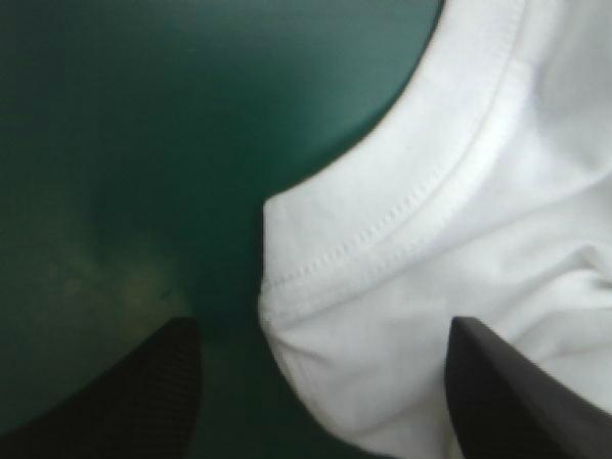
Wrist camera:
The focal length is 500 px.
Looking down the gripper's axis, the fingertips are behind the white cloth at (x=494, y=201) by 17 millimetres.
To line up on the white cloth at (x=494, y=201), the camera view shows the gripper should go up.
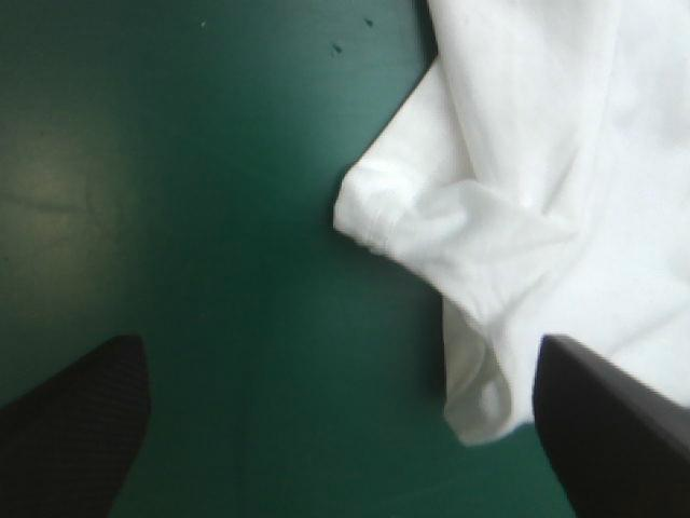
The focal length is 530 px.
Looking down the gripper's axis, the fingertips are behind the T-shirt at (x=525, y=182) by 62 millimetres.
To line up on the T-shirt at (x=525, y=182), the camera view shows the gripper should go up.
